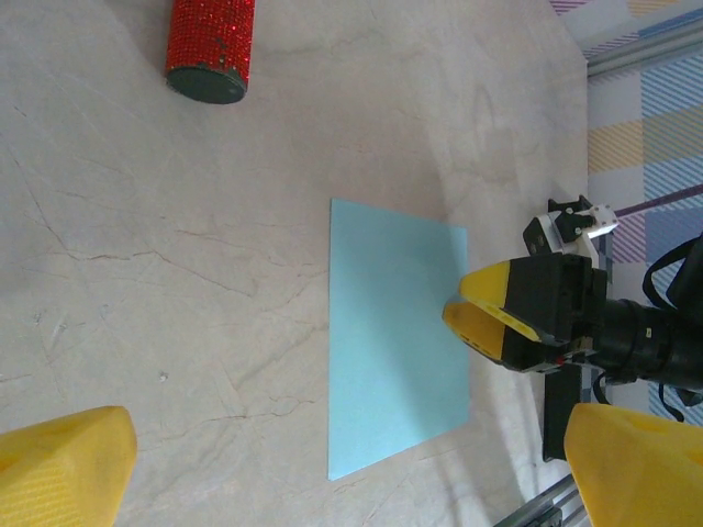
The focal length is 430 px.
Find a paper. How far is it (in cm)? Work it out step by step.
Location: (399, 365)
Edges: (398, 213), (398, 451)
Span in pixels = 451 - 213 = 238 px
Real span ~ 19.0 cm
Depth = focal length * real span / span in pixels = 430 * 19.0 / 238 = 34.3 cm
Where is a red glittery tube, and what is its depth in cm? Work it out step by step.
Location: (209, 54)
Edges: (168, 46), (249, 53)
Span in pixels = sqrt((249 - 168)**2 + (53 - 46)**2) = 81 px
Real span ~ 3.7 cm
Depth = focal length * real span / span in pixels = 430 * 3.7 / 81 = 19.6 cm
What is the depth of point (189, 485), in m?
0.216
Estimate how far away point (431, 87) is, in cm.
39.6
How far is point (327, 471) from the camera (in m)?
0.285
